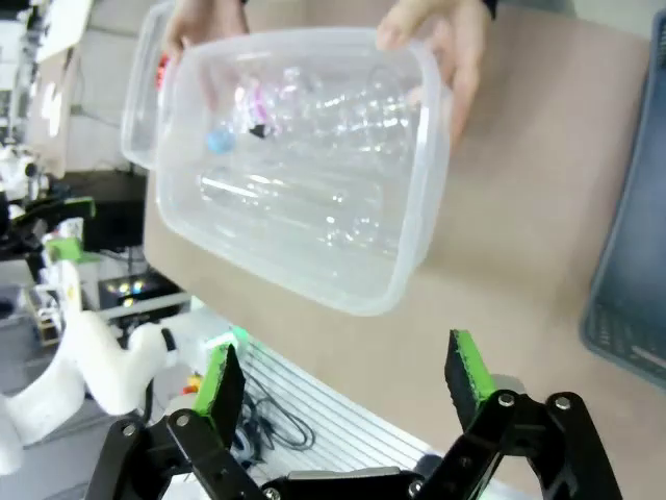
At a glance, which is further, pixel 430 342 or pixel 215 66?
pixel 430 342

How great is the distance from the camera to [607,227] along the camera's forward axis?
1.090 ft

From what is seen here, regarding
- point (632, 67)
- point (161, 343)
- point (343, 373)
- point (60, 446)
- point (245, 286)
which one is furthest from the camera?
point (60, 446)

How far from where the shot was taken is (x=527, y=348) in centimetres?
40.1

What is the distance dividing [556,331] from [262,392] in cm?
72.5

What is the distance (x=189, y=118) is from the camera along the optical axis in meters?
0.402

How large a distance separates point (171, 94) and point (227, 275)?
0.388 metres

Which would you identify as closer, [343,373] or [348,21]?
[348,21]

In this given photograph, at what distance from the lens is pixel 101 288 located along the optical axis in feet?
7.458

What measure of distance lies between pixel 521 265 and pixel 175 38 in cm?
47.1

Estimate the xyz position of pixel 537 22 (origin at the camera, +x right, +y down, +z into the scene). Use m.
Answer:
(0.238, -0.274, 0.334)

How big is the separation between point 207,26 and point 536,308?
19.66 inches

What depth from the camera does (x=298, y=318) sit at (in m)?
0.606

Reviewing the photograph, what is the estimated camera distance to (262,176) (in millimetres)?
440

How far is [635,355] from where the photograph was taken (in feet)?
0.820

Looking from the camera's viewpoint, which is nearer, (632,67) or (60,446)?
(632,67)

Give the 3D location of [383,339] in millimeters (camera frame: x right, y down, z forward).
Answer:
(70, 114, 517)

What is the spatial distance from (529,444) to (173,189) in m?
0.436

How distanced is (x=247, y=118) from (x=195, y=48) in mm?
106

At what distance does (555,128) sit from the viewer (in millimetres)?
351

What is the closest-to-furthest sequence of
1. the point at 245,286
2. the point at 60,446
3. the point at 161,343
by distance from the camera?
the point at 245,286, the point at 161,343, the point at 60,446

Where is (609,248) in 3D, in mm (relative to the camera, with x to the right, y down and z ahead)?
(219, -7, 245)

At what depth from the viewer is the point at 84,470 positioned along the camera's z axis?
8.221 feet
